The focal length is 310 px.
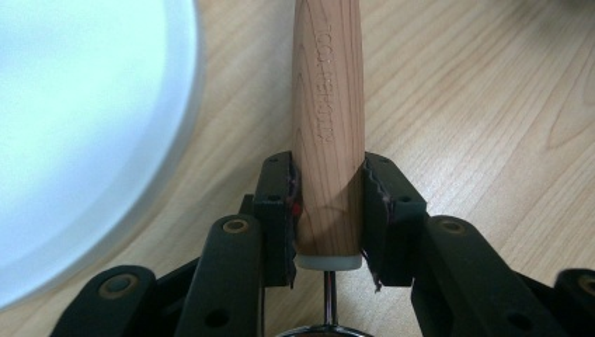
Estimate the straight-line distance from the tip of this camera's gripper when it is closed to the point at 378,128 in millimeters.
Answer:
41

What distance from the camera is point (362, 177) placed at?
0.095 m

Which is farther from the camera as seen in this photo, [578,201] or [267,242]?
[578,201]

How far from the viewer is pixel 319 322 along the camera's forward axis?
122 millimetres

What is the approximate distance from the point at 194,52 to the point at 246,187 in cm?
5.9

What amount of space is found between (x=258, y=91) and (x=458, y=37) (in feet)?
0.328

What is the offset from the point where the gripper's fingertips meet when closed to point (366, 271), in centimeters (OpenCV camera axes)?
(1.9, 4.1, 1.5)

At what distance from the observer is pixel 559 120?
14.3 centimetres

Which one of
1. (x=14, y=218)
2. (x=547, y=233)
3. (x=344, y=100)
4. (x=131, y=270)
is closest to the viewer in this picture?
(x=131, y=270)

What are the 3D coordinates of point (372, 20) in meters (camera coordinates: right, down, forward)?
(0.036, -0.071, 0.144)

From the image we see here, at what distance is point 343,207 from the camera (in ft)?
0.301

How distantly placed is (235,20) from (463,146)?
0.119 metres

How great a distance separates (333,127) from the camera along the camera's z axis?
0.092m

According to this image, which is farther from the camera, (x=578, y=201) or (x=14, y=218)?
(x=578, y=201)

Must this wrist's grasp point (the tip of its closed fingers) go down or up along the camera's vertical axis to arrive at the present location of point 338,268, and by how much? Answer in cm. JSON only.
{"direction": "down", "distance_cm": 2.8}

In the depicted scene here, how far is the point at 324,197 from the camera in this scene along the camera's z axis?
0.092m

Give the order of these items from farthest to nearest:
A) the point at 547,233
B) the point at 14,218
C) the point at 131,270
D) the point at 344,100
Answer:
the point at 547,233 → the point at 14,218 → the point at 344,100 → the point at 131,270

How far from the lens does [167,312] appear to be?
6.3 centimetres

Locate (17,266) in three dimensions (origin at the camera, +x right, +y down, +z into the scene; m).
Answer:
(-0.101, 0.035, 0.109)

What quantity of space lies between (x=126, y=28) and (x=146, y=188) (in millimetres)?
68

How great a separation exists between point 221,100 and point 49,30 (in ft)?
0.241

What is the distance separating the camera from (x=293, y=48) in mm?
100

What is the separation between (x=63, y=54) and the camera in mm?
123

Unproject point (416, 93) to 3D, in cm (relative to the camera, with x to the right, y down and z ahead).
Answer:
(5.5, -3.5, 14.0)

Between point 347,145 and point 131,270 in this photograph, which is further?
point 347,145

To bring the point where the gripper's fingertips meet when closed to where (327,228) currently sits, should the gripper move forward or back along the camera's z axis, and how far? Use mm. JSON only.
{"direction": "back", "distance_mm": 20}
